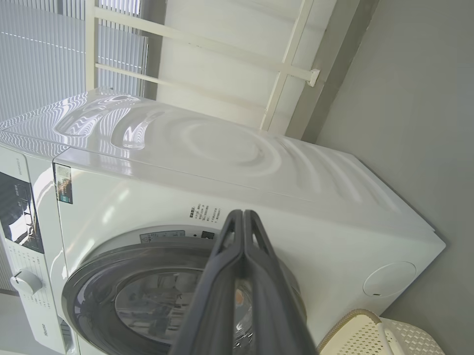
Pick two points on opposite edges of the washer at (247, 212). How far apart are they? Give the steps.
True span ≈ 77.4 cm
Opposite edges: (1, 230), (403, 201)
Apparent span = √((403 - 1)² + (230 - 201)²) = 403 px
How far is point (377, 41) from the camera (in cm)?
76.5
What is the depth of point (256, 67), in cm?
104.5
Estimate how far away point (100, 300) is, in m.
0.422
